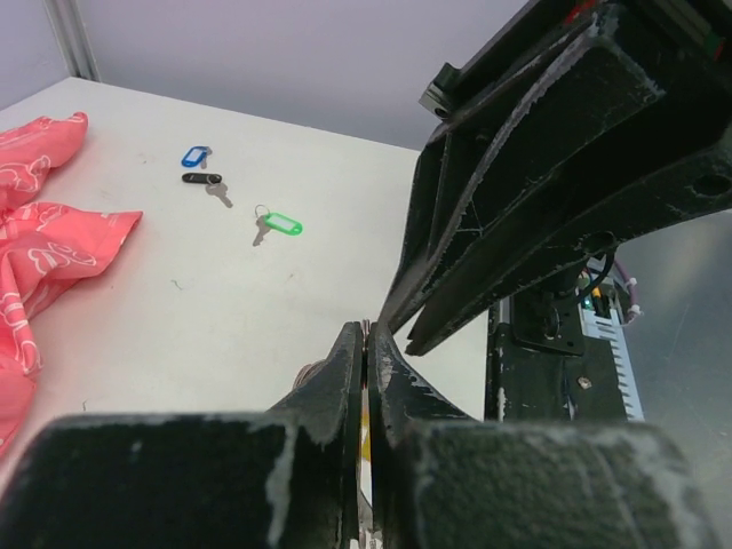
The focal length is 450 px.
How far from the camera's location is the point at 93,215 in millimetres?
438

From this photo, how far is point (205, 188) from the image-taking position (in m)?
0.552

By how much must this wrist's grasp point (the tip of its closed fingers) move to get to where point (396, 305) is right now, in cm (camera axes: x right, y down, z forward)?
(1.1, -0.8, 1.3)

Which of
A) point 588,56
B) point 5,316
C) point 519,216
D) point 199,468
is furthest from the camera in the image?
point 5,316

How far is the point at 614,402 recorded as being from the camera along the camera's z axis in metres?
0.393

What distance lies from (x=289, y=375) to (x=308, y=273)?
0.406ft

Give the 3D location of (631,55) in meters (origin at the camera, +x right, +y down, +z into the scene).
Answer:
(0.054, -0.045, 0.092)

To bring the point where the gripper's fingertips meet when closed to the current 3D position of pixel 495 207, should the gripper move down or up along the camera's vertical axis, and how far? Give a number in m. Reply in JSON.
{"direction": "up", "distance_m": 0.039}

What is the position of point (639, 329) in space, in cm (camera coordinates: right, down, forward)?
(28.0, 5.9, 46.5)

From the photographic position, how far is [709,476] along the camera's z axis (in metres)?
0.356

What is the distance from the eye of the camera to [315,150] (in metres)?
0.648

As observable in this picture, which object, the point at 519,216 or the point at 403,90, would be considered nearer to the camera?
the point at 519,216

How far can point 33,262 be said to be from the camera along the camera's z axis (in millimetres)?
351

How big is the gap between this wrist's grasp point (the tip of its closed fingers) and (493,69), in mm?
99

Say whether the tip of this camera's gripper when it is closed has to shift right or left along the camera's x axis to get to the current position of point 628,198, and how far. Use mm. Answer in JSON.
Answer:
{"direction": "right", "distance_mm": 70}

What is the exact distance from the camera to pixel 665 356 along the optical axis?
443 mm

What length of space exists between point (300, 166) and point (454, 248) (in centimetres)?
50.6

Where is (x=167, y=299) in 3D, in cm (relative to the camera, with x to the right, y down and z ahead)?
(-19.5, 2.4, 42.2)

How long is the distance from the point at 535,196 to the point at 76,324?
0.404 meters

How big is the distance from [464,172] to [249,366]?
0.284 m

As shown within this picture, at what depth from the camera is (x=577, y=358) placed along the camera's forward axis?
0.423m

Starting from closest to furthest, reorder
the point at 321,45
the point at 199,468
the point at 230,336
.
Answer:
the point at 199,468
the point at 230,336
the point at 321,45

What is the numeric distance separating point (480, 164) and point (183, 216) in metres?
0.455

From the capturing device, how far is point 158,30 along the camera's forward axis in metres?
0.705

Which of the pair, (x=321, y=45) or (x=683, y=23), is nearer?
(x=683, y=23)

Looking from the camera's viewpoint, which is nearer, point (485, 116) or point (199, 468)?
point (199, 468)

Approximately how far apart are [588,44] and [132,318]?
1.361 feet
